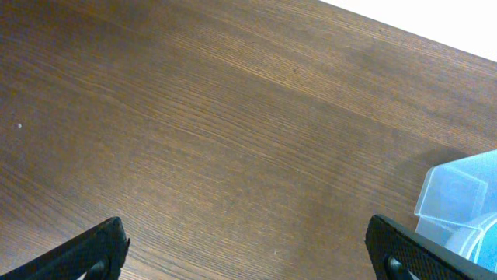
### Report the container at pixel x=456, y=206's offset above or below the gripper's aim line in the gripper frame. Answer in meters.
Down 0.13 m.

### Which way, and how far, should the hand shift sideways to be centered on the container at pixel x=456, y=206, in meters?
Right 0.25 m.

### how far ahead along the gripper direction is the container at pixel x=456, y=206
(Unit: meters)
0.17 m.

